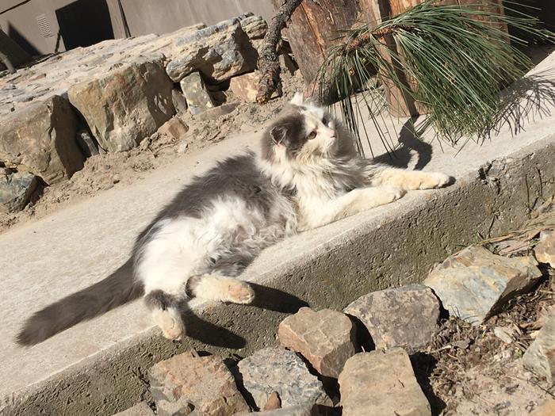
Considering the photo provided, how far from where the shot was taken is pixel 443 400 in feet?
8.19

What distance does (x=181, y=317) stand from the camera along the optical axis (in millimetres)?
2709

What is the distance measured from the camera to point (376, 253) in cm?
308

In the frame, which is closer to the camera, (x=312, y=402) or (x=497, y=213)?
(x=312, y=402)

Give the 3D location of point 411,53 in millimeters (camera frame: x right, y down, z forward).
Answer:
(822, -952, 3691)

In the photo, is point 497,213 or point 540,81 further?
point 540,81

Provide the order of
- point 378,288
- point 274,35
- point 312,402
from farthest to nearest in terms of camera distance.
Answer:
point 274,35
point 378,288
point 312,402

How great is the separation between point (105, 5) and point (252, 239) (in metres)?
6.72

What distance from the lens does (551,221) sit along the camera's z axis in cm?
321

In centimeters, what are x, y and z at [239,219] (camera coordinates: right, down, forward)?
(-21, 6, 322)

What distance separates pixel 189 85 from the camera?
19.3 feet

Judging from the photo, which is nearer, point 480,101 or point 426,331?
point 426,331

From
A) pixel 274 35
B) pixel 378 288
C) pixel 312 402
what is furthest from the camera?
pixel 274 35

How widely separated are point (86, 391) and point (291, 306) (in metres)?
1.01

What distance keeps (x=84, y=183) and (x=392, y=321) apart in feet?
11.5

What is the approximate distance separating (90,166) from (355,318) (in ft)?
11.5

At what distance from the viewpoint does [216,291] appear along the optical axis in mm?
2750

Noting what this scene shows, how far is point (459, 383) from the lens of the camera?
2562mm

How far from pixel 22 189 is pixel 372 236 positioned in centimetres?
349

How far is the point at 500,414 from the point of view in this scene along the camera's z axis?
7.64 ft

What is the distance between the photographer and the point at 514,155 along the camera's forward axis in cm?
328

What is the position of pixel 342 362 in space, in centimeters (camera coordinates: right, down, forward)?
(29, 69, 266)

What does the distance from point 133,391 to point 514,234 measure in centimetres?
214
